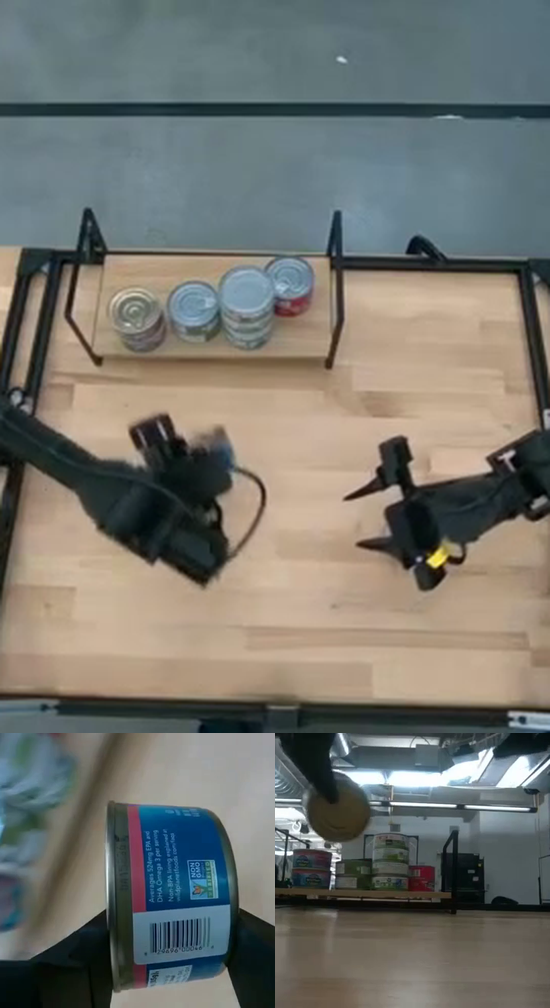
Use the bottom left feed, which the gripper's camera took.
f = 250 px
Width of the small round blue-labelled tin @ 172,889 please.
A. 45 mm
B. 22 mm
A
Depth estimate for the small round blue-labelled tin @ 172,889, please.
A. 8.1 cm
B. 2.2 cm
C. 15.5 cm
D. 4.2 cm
A
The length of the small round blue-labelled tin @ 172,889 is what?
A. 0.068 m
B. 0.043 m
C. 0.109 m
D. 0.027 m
A
